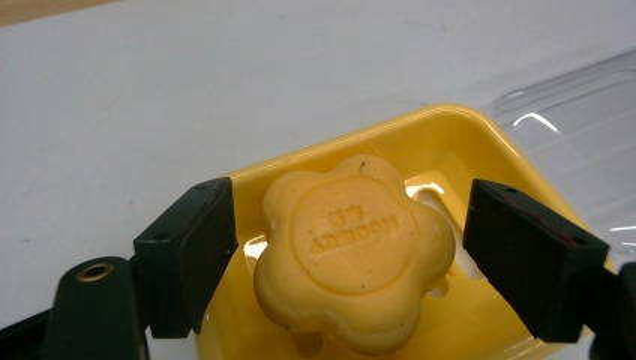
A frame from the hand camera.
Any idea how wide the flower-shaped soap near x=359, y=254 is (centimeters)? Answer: 5.8 centimeters
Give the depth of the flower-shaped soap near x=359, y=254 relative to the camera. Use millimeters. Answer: 94 millimeters
